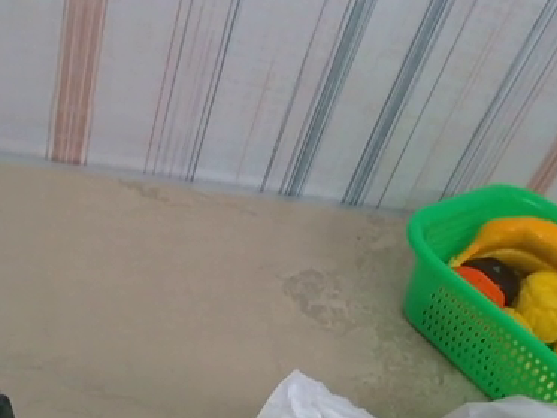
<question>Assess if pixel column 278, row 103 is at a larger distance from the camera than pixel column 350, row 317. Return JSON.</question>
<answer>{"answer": true}</answer>
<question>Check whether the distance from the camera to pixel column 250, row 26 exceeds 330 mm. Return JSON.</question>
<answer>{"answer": true}</answer>
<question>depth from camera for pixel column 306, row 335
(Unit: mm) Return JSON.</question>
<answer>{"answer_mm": 519}</answer>
